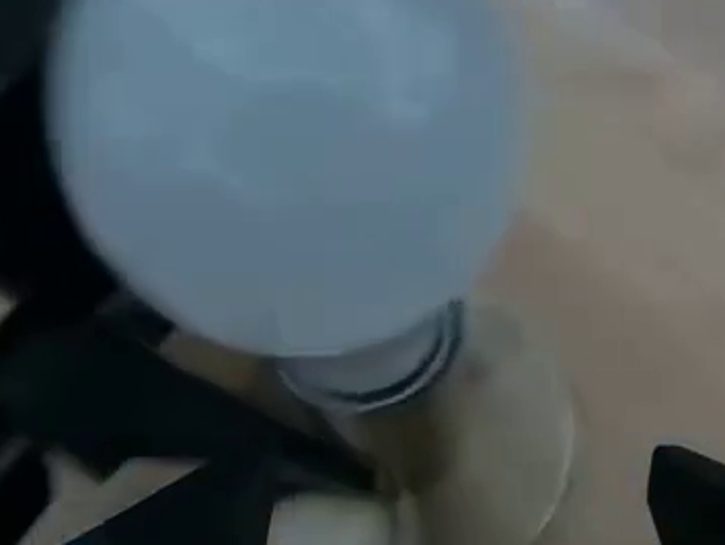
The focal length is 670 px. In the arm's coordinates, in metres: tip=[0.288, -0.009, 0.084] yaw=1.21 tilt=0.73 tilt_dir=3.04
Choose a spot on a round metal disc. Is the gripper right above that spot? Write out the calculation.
Round metal disc: at (504, 459)
Where the gripper would land: (503, 521)
Gap right in the picture ~ 0.000 m
Gap up in the picture ~ 0.019 m
Picture right, in the arm's axes = (cos(yaw), sin(yaw)) = (cos(1.21), sin(1.21)) = (0.353, 0.936)
Picture up, in the arm's axes = (-sin(yaw), cos(yaw)) = (-0.936, 0.353)
Move = gap right * picture right + gap up * picture up = 0.000 * (0.353, 0.936) + 0.019 * (-0.936, 0.353) = (-0.018, 0.007) m
Target = tip + move = (0.288, -0.009) + (-0.018, 0.007) = (0.270, -0.002) m
Length of the move = sqrt((-0.018)**2 + 0.007**2) = 0.019 m
Lined up (within 0.02 m)? 0.019 < 0.02, so yes
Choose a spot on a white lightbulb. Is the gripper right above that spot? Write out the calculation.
White lightbulb: at (278, 163)
Where the gripper would land: (503, 521)
Gap right in the picture ~ -0.017 m
Gap up in the picture ~ 0.032 m
Picture right, in the arm's axes = (cos(yaw), sin(yaw)) = (cos(1.21), sin(1.21)) = (0.353, 0.936)
Picture up, in the arm's axes = (-sin(yaw), cos(yaw)) = (-0.936, 0.353)
Move = gap right * picture right + gap up * picture up = -0.017 * (0.353, 0.936) + 0.032 * (-0.936, 0.353) = (-0.036, -0.005) m
Target = tip + move = (0.288, -0.009) + (-0.036, -0.005) = (0.252, -0.014) m
Length of the move = sqrt((-0.036)**2 + (-0.005)**2) = 0.036 m
Lined up (within 0.02 m)? 0.036 >= 0.02, so no
